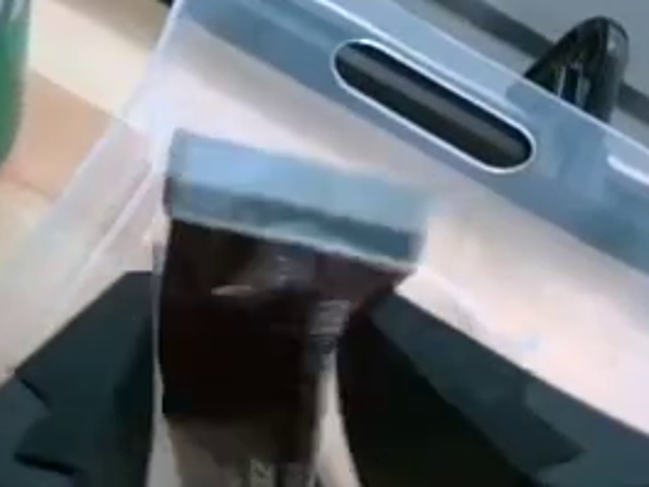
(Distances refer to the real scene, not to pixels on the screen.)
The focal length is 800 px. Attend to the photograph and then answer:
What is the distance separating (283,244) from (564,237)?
225 mm

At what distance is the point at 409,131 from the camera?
279mm

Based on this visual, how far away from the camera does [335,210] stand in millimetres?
86

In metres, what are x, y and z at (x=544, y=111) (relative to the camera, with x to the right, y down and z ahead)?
(0.055, -0.034, 0.213)

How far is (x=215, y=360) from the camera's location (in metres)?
0.100

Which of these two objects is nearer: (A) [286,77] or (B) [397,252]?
(B) [397,252]

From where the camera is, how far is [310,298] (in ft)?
0.303

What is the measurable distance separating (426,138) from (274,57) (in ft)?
0.195

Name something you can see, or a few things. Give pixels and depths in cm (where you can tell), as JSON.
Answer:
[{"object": "clear basket", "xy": [463, 188]}, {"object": "dark brown candy bar", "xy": [254, 362], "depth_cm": 10.1}]

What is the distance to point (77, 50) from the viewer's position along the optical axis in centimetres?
25.8

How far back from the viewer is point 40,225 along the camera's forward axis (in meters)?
0.228

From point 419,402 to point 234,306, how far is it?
0.024 metres

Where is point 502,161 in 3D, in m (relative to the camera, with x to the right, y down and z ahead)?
(0.054, -0.026, 0.260)

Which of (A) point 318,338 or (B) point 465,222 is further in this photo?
(B) point 465,222

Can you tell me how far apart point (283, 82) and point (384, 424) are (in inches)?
8.12

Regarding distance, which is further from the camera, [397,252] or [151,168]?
[151,168]

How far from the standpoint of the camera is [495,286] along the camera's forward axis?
0.906ft

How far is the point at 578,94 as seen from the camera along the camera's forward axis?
0.281 m
